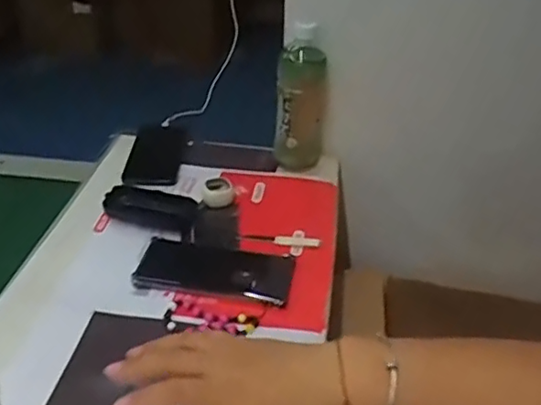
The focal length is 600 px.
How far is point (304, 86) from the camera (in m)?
0.791
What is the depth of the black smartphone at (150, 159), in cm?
86.1
